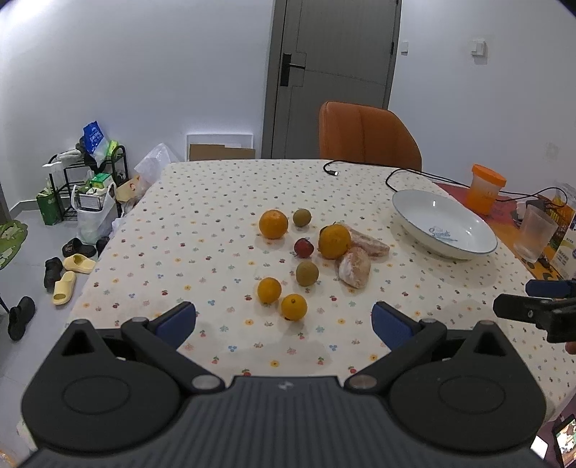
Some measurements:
- Can you tell whether the orange-lidded jar at (489, 182) is farther from the camera or closer to it than the dark red fruit at (302, 247)?
- Farther
- Pretend the robot grabs the dark red fruit at (302, 247) and brings it to the orange-lidded jar at (489, 182). Does the gripper carry it left or right in the frame?
- Right
- Which side of the white plate at (441, 223) is the dark red fruit at (302, 247) on in the image, left or right?
- Left
- Would the brownish-green round fruit at (306, 272) turn out narrow enough for fingers spreading to 13 mm? Write 1 for yes and 0 for no.
- 0
- For moving the orange-lidded jar at (489, 182) to the brownish-green round fruit at (306, 272), state the direction in the image: up or down.
- Down
- What horizontal direction, left or right, takes the brownish-green round fruit at (306, 272) to the orange-lidded jar at (489, 182) in this picture?
- Right
- Using the white plate at (441, 223) as the baseline, is the brownish-green round fruit at (306, 272) farther from the camera or closer to it?
- Closer
